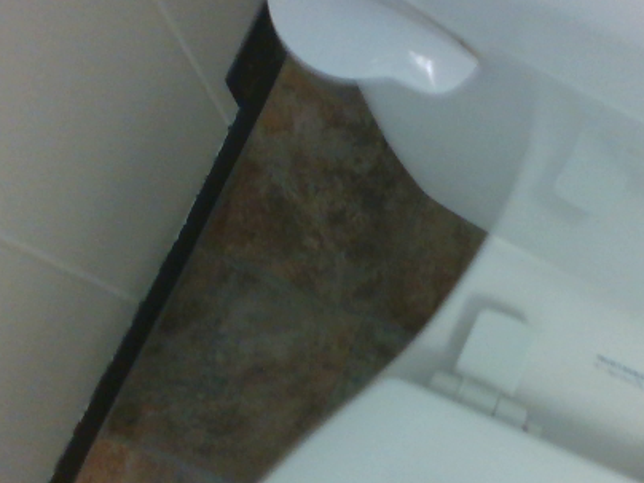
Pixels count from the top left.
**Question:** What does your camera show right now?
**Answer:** A tilted view of a mottled brown floor between a pale tiled wall and glossy white fixtures, which look like part of a toilet.

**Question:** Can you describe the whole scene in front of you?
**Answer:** You are looking down at a brown, mottled tile floor, with the view tilted. A pale tiled wall with a dark strip along its base is on the left. Glossy white surfaces that look like a toilet, with a hinged lid or seat, fill much of the right side.

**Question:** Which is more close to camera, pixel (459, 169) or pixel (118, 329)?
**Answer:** pixel (459, 169)

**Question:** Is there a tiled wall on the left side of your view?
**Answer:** Yes, there is.

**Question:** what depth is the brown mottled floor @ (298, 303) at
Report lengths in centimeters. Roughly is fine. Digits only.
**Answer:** 97

